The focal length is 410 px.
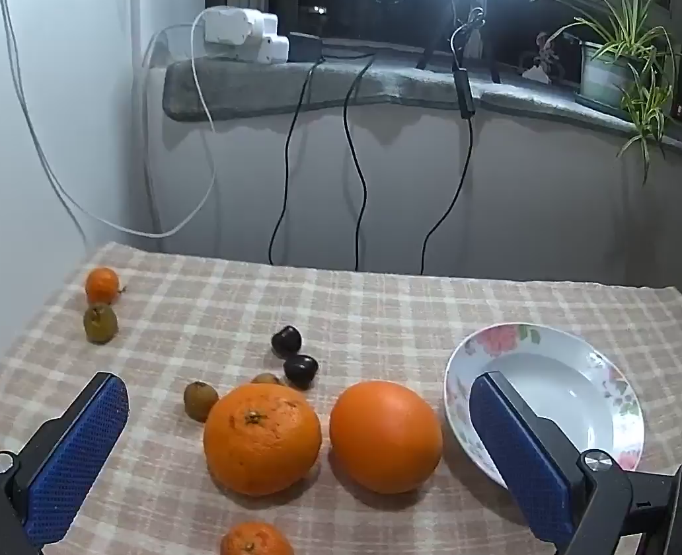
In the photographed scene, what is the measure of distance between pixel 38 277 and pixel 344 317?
0.318m

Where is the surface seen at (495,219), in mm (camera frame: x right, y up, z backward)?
(247, 89, -612)

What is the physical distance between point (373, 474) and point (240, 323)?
197mm

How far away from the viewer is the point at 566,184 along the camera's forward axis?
0.572 m

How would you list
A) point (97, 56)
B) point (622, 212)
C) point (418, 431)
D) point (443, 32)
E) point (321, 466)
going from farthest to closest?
point (622, 212) → point (443, 32) → point (97, 56) → point (321, 466) → point (418, 431)

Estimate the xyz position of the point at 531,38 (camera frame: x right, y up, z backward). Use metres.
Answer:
(0.641, 0.756, -1.047)

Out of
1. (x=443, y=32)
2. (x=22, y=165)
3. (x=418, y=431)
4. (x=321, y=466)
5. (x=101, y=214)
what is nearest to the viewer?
(x=418, y=431)

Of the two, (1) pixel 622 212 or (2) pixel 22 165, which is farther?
(1) pixel 622 212

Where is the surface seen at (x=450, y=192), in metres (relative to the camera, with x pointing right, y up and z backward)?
(0.166, 0.125, -0.589)

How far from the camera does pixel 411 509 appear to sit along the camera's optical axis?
23.0 centimetres

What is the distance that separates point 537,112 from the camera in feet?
1.663

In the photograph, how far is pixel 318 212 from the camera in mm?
611

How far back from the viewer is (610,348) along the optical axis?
0.369 metres

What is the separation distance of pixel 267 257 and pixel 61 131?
0.383m

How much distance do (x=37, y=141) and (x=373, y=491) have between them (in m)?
0.426

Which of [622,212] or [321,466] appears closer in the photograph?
[321,466]

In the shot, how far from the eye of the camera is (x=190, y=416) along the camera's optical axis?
0.271 meters

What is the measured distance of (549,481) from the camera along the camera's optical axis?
0.222 ft

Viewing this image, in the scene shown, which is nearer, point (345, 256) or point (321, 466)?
point (321, 466)

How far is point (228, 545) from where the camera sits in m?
0.176

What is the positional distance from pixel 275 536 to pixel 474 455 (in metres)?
0.130

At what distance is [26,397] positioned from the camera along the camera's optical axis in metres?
0.248

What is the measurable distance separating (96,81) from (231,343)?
359 millimetres
